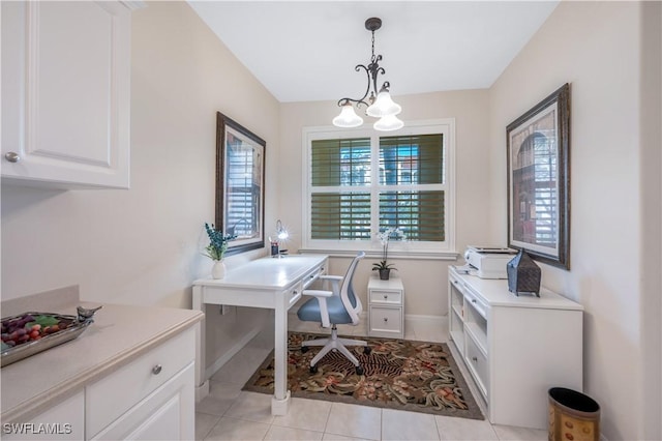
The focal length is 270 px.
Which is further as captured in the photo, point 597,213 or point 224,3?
point 224,3

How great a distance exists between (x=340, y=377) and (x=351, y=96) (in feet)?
9.56

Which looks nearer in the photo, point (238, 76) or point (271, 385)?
point (271, 385)

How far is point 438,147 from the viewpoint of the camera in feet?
10.5

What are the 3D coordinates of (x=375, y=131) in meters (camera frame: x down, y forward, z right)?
(-1.08, 3.34, 0.55)

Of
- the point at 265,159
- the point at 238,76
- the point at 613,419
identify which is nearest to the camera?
the point at 613,419

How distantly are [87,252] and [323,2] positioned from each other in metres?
2.02

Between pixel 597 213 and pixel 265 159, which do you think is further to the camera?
pixel 265 159

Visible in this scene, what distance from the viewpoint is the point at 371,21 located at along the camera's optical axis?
1986mm

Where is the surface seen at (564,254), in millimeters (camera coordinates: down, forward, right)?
(219, 1779, 1520)

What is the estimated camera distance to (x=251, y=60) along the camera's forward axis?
2533 mm

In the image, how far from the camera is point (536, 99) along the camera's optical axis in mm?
2172

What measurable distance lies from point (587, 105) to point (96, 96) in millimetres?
2461

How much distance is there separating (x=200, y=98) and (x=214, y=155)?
1.35 feet

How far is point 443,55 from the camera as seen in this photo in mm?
2453

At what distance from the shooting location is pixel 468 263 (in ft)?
8.45

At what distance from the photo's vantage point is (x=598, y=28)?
1.55 meters

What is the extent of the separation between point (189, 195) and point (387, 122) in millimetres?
1575

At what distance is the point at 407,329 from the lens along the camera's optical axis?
3.03 m

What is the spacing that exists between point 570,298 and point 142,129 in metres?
2.77

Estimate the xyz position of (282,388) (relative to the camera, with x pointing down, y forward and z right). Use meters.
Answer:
(1.07, 1.74, -0.31)

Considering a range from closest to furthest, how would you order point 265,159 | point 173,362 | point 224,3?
point 173,362 < point 224,3 < point 265,159

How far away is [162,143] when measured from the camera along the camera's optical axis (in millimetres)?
1658
